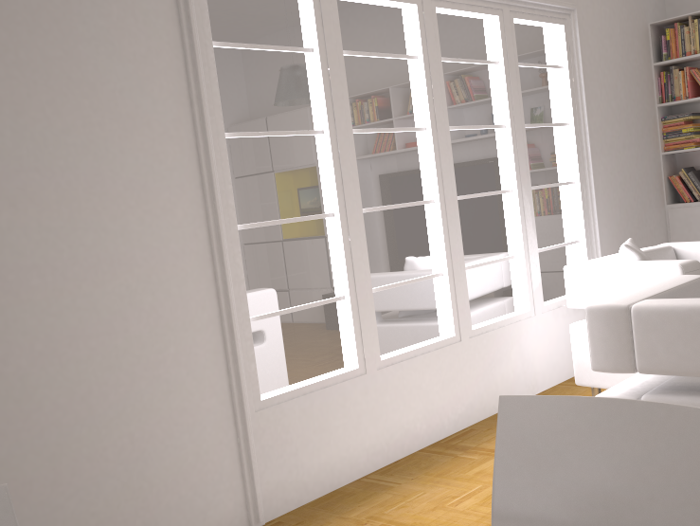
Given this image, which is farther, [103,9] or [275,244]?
[275,244]

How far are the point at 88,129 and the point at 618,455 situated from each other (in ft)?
7.76

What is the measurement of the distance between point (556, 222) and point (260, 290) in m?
2.62

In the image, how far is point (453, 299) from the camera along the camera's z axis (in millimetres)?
4726

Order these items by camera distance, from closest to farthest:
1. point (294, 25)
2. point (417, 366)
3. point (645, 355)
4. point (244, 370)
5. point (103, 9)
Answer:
point (645, 355)
point (103, 9)
point (244, 370)
point (294, 25)
point (417, 366)

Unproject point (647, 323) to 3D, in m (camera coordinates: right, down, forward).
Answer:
(1.07, 0.22, 3.00)

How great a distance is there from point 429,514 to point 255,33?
2254 mm

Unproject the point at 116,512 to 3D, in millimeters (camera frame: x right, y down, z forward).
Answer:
(-878, 939, 3178)

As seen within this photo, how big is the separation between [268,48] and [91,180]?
1141 millimetres

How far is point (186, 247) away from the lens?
3451mm

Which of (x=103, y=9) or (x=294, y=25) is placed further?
(x=294, y=25)

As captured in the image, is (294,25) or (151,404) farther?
(294,25)

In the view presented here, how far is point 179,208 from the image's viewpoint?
3.44 metres

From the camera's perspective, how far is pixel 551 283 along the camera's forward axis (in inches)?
220

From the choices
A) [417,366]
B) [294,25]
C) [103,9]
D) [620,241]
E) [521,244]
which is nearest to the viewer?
[103,9]

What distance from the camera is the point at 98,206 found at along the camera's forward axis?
3.18 meters

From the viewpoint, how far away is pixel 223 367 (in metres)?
3.56

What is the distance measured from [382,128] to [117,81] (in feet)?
5.14

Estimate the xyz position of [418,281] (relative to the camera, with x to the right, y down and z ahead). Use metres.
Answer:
(0.37, 0.10, 4.57)

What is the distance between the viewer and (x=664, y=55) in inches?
262

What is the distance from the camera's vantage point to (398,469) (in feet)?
13.7

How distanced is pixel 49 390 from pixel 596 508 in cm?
213

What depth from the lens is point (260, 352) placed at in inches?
148
